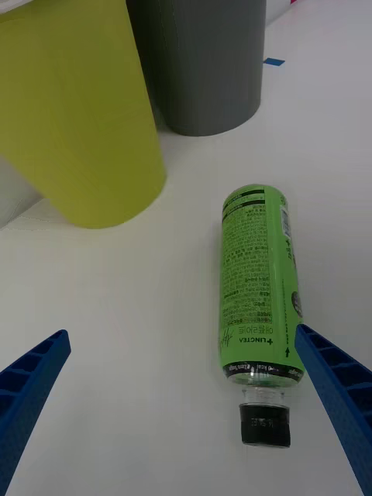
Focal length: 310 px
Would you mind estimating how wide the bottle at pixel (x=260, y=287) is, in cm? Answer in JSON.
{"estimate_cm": 6}
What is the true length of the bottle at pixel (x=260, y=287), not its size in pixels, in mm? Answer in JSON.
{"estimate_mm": 202}
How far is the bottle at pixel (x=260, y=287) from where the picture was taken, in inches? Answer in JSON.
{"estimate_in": 9}
